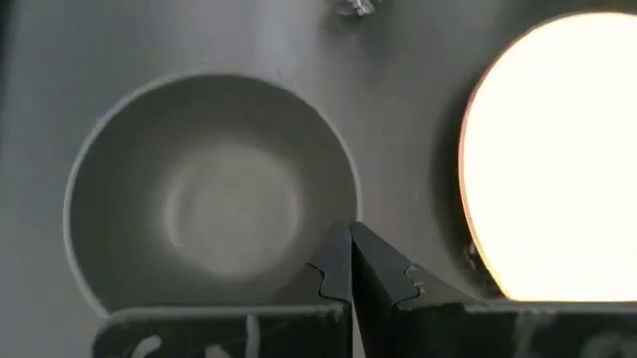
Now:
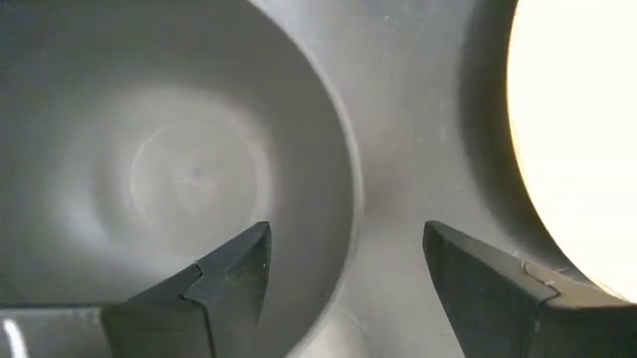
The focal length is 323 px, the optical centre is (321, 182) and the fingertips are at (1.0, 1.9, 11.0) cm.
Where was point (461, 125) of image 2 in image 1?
[431, 193]
